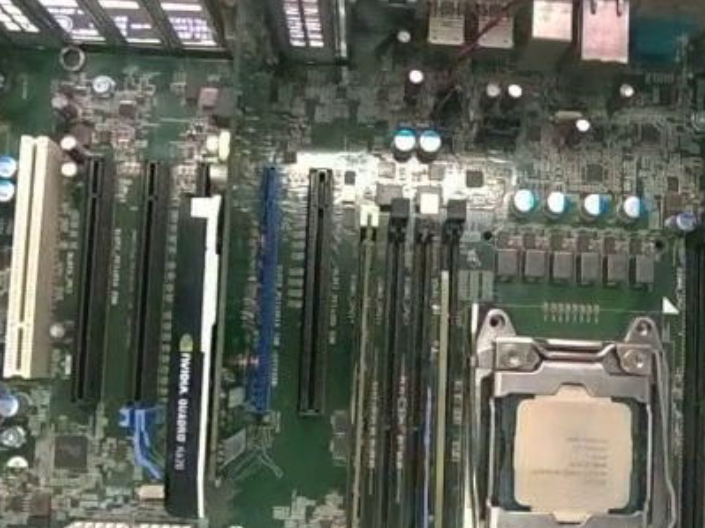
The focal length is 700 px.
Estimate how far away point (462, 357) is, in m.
0.261
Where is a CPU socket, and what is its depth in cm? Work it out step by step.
Position in the image: (568, 456)
Edge pixels: (467, 445), (668, 456)
Size in pixels = √((668 − 467)² + (456 − 445)²) = 201 px
Actual size ≈ 7.6 cm
Depth = focal length × actual size / size in pixels = 700 × 7.6 / 201 = 26.5 cm
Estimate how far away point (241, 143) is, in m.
0.198
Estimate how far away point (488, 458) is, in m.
0.256
